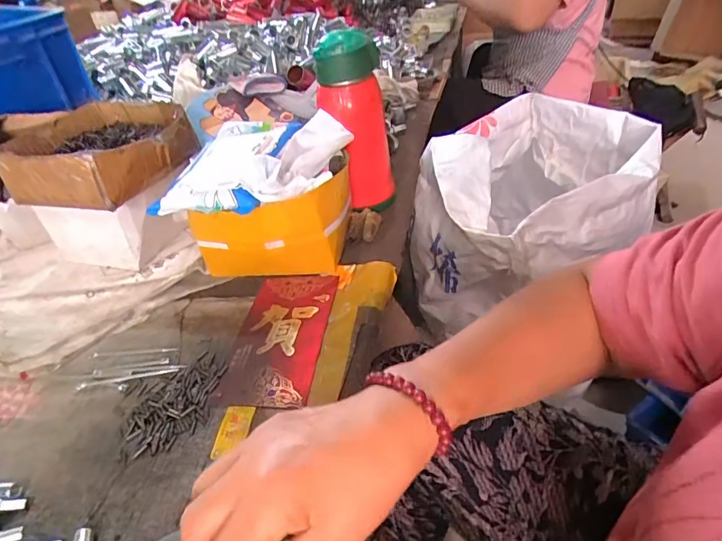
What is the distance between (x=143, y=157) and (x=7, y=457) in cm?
30.0

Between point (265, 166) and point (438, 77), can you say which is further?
point (438, 77)

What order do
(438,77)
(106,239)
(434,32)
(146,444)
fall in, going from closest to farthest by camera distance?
(146,444) → (106,239) → (438,77) → (434,32)

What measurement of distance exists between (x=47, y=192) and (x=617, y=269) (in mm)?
543

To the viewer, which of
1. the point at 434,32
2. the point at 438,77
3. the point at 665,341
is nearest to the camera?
the point at 665,341

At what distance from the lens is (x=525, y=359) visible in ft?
1.024

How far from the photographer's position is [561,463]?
1.406 ft

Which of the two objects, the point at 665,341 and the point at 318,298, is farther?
the point at 318,298

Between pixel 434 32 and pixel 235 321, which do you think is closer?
pixel 235 321

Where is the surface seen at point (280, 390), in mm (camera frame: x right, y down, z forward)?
(-68, 101, 372)

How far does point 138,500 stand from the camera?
12.36 inches

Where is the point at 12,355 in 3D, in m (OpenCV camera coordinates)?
(-0.336, 0.082, 0.427)

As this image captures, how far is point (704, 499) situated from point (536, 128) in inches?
26.64

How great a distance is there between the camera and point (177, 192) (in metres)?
0.434

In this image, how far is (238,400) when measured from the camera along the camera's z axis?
37.0cm

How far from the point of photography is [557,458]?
1.416ft

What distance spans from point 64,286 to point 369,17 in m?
1.054

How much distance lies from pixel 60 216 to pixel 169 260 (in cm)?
13.5

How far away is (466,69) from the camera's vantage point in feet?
7.058

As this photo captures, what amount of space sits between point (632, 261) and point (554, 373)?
0.096 meters

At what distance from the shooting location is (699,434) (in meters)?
0.262

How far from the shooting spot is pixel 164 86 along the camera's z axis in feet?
2.627

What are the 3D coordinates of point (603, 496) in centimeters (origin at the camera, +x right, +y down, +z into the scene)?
(22.5, 20.9, 41.0)
